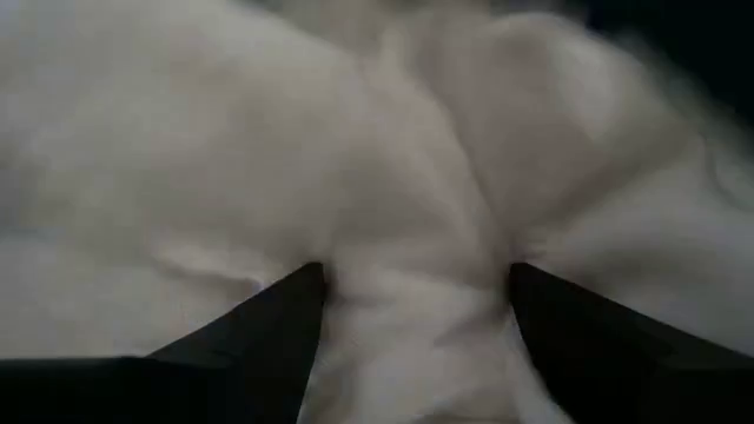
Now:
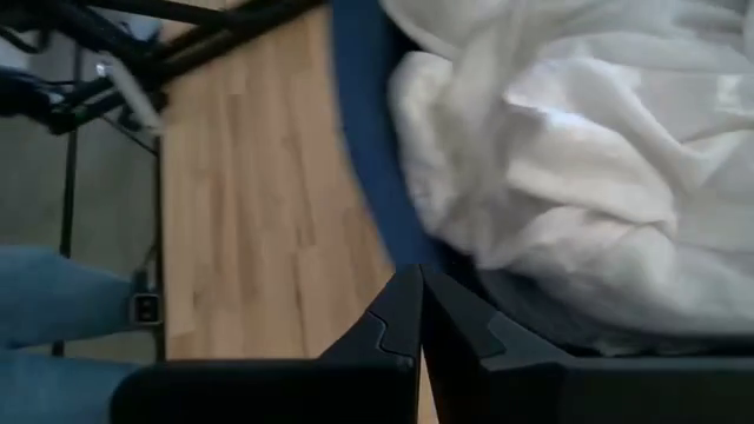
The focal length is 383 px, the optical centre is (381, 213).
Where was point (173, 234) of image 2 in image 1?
out of view
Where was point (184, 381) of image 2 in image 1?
on the gripper
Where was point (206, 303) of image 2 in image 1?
out of view
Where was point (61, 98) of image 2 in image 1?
out of view
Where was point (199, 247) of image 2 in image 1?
out of view
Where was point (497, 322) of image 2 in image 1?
on the gripper
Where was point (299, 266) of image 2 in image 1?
out of view
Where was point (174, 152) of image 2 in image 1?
out of view
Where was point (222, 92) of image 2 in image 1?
out of view
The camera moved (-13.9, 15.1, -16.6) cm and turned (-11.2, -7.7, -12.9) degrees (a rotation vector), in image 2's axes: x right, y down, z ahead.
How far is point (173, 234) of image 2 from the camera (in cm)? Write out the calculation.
Match in image 1: out of view, so can't triangulate
Depth by eye ≈ 61.7 cm
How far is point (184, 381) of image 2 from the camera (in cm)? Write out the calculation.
Match in image 1: it moves with the camera, so can't triangulate
Depth by eye ≈ 3.5 cm
